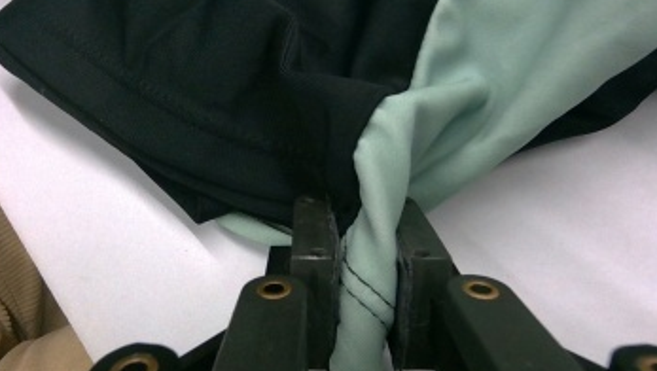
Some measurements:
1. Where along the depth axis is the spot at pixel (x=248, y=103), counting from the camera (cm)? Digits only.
12.8
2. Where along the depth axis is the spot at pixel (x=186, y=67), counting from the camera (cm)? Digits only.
14.1
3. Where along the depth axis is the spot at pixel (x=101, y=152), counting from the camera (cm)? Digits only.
14.3
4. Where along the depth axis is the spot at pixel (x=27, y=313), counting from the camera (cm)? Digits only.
23.7
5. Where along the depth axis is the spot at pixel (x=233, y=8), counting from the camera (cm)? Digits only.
13.8
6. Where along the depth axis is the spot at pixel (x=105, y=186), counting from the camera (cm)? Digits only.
13.6
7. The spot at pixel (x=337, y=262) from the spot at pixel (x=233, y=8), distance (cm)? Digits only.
9.8
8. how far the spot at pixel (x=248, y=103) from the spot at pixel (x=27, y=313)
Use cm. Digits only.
21.5
